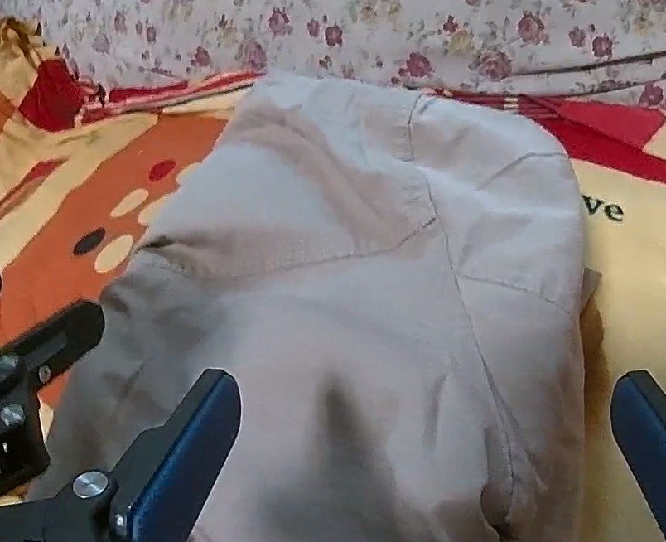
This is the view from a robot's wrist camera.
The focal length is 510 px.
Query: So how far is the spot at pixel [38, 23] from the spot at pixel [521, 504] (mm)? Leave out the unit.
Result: 886
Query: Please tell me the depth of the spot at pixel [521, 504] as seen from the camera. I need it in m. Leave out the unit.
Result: 0.120
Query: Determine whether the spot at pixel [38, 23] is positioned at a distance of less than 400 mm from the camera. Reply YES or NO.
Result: NO.
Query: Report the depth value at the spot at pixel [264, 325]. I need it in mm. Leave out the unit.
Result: 198
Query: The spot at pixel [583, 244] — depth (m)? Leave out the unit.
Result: 0.181
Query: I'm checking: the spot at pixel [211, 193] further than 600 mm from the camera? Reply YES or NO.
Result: NO.
